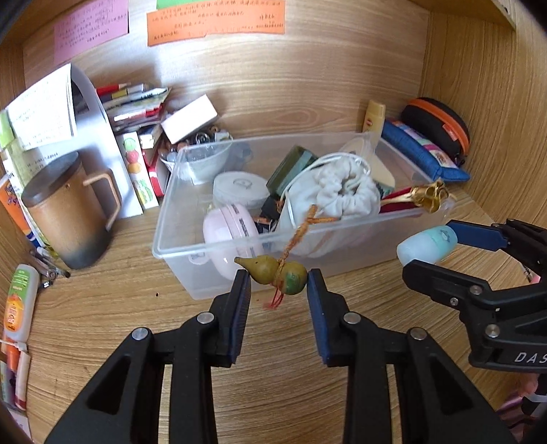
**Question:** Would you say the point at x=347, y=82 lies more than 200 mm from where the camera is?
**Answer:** Yes

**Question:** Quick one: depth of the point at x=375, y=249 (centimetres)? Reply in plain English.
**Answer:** Measured from the camera, the point at x=375, y=249 is 18.0 cm away.

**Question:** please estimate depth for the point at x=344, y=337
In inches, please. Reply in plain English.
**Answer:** Along the camera's viewing axis, the point at x=344, y=337 is 2.8 in out.

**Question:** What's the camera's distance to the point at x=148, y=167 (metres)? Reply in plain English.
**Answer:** The depth of the point at x=148, y=167 is 0.243 m.

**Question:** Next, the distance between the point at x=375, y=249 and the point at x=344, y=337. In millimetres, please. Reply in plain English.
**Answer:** Measured in 3D, the distance from the point at x=375, y=249 to the point at x=344, y=337 is 128 mm.

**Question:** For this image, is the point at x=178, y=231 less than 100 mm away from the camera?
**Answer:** No

